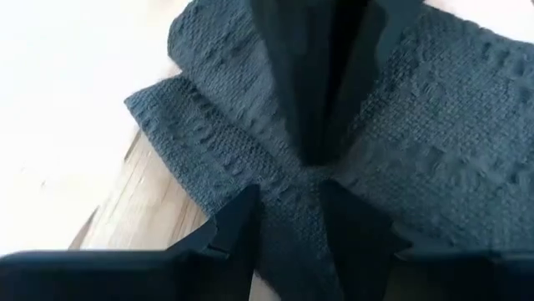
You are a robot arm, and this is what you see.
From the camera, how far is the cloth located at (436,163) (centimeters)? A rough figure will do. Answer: ~9 cm
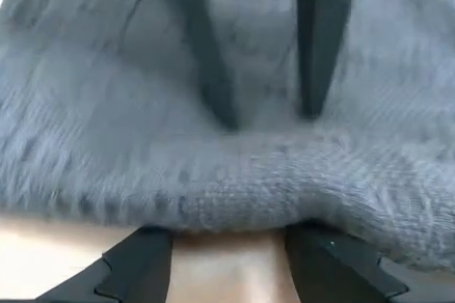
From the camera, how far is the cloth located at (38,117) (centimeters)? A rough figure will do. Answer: ~11 cm
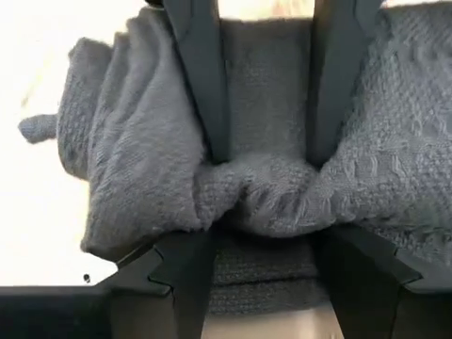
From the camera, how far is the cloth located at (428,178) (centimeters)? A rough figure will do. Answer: ~8 cm
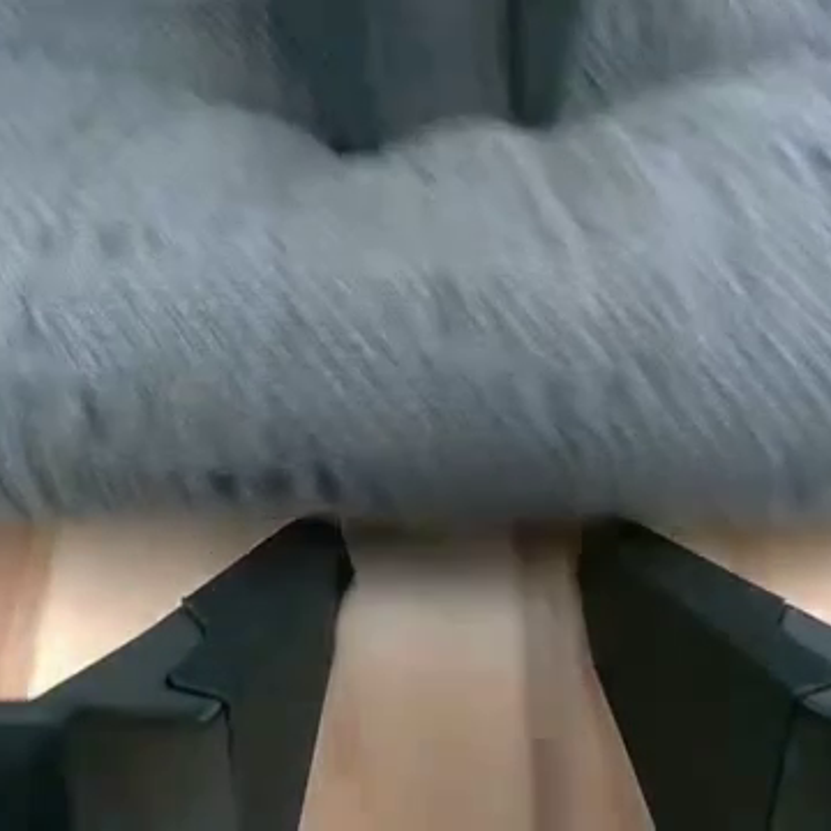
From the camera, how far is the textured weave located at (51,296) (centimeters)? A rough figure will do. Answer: ~9 cm
